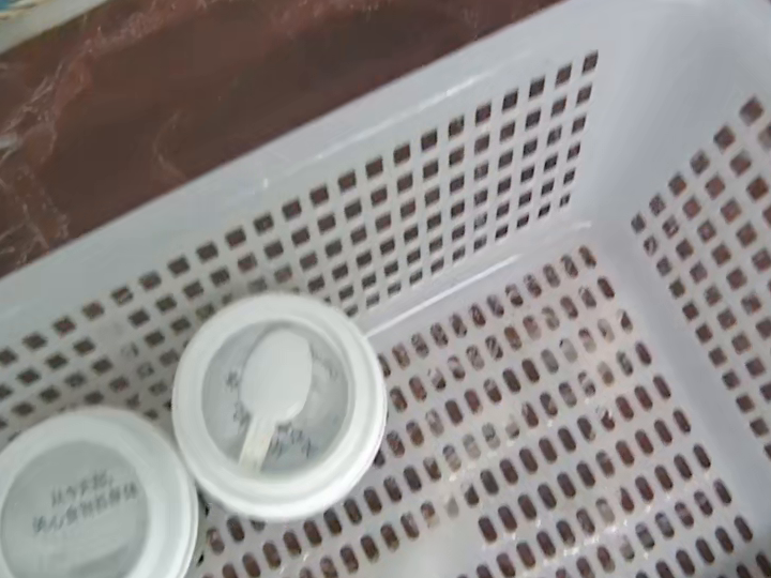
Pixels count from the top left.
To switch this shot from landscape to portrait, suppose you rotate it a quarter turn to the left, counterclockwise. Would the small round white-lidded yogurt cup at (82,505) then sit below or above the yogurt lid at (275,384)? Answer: below
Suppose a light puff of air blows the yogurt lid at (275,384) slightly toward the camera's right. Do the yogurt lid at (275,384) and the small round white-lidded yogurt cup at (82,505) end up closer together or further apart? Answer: further apart
